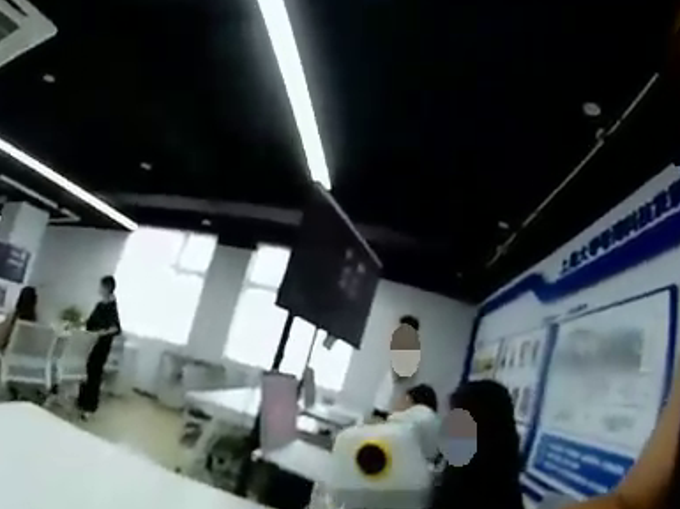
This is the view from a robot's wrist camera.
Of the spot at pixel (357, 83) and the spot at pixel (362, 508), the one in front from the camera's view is the spot at pixel (362, 508).
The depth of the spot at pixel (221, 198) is 4.44 m.
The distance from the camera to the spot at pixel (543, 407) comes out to 2.09 m.
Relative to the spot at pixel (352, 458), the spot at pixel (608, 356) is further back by 1.35 m.
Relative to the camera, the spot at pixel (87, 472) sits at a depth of 0.61 m.
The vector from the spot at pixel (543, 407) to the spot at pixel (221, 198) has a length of 4.01 m.
